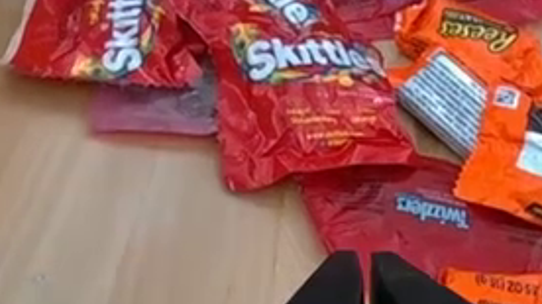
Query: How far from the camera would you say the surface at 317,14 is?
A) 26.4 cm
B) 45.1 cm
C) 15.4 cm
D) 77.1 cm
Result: A) 26.4 cm
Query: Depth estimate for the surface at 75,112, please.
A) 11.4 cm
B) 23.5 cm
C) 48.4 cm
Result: B) 23.5 cm
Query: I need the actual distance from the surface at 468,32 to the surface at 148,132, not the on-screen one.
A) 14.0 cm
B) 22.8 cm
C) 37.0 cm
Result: A) 14.0 cm
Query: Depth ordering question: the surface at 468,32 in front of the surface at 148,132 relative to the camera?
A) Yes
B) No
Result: B) No
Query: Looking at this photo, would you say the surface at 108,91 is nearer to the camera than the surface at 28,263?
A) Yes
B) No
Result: B) No
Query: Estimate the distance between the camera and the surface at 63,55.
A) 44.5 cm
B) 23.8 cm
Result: B) 23.8 cm
